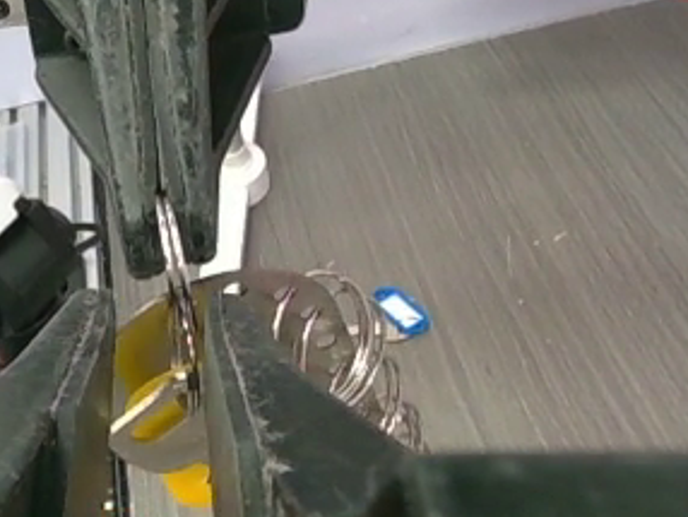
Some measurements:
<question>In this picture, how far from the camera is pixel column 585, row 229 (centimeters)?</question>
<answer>About 72.7 centimeters</answer>
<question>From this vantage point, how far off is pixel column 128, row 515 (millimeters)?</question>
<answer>About 601 millimeters</answer>
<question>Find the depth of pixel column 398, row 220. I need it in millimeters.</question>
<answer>About 749 millimeters</answer>
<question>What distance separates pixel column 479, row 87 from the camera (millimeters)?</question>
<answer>About 843 millimeters</answer>
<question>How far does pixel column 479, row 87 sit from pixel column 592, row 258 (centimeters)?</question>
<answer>About 20.8 centimeters</answer>
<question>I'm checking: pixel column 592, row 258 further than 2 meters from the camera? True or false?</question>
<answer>False</answer>
